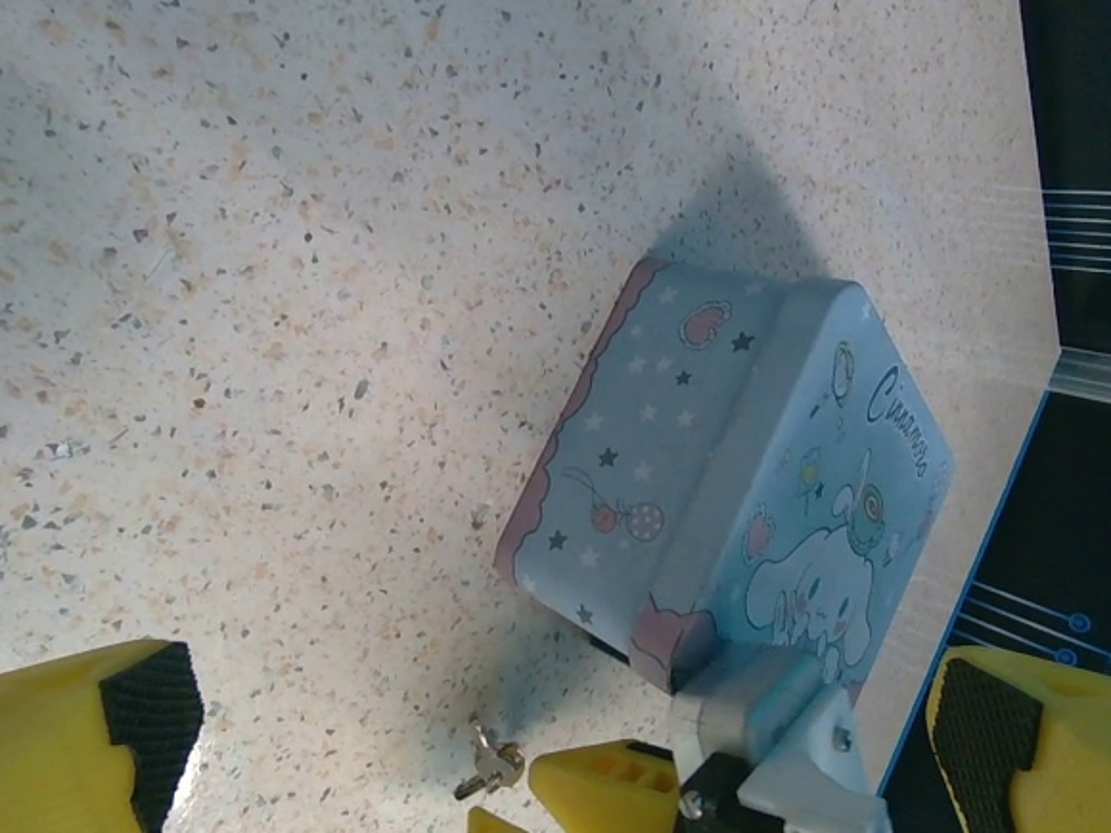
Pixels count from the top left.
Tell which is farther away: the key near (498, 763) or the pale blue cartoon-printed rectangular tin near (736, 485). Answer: the key
